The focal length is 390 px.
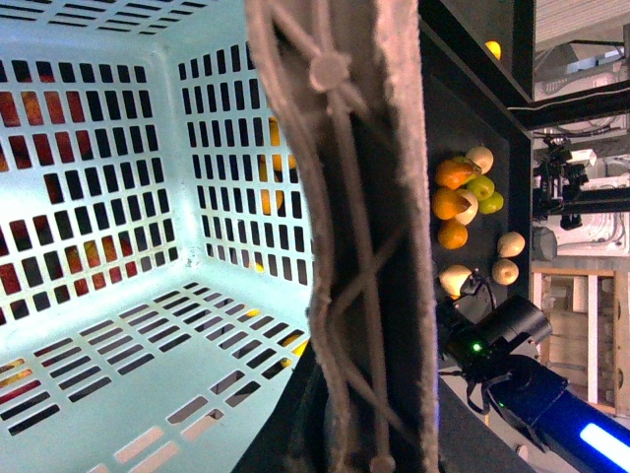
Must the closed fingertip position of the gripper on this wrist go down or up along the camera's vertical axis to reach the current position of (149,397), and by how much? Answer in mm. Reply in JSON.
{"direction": "down", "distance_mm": 79}

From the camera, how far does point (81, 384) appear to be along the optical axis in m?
0.250

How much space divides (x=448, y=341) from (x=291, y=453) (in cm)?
45.5

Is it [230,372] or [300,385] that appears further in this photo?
[230,372]

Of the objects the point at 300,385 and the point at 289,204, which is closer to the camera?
the point at 300,385

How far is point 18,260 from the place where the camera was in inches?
10.56

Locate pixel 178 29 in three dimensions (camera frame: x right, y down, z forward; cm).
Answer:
(-9.6, -15.1, 27.7)

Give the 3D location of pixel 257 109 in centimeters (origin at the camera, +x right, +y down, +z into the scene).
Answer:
(-4.0, -9.3, 27.8)

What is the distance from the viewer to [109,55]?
0.939 feet

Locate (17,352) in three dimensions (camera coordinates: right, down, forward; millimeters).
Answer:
(-208, 78, 273)

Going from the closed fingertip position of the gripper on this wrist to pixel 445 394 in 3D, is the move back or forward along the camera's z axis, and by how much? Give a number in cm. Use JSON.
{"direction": "back", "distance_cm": 2.5}

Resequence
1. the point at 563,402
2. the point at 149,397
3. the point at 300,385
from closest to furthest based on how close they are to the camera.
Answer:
the point at 300,385 → the point at 149,397 → the point at 563,402

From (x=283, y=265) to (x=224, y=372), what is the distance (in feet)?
0.308

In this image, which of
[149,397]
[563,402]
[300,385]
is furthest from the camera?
[563,402]

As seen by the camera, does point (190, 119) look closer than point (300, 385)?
No

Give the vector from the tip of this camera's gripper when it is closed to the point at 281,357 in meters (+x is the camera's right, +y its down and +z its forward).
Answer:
(-0.033, 0.061, 0.168)

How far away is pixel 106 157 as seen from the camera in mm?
299

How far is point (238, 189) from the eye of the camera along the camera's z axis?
0.340 m

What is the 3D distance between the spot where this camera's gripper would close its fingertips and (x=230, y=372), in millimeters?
185

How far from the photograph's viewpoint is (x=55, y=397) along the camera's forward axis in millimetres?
241

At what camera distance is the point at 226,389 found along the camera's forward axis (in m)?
0.246

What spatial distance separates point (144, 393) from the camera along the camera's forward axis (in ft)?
0.803

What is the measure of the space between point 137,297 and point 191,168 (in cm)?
11.9

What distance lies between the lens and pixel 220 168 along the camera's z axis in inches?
13.04

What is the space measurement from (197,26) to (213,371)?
238 mm

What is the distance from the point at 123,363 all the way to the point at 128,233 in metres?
0.107

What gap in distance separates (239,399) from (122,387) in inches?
3.01
